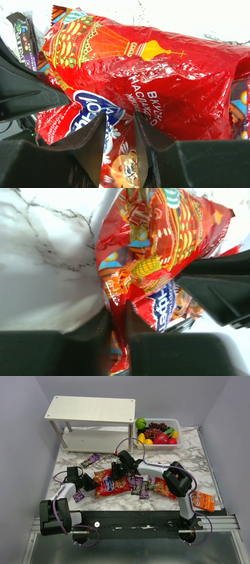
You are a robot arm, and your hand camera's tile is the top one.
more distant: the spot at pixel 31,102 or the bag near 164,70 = The spot at pixel 31,102
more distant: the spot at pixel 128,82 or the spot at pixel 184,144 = The spot at pixel 128,82
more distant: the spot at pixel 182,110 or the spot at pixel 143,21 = The spot at pixel 143,21
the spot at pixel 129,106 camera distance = 13.7 cm
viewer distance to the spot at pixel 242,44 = 10.9 cm
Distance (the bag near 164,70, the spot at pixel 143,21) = 7.4 cm
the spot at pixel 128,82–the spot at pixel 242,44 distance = 8.6 cm
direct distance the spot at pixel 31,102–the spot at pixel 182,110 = 17.0 cm
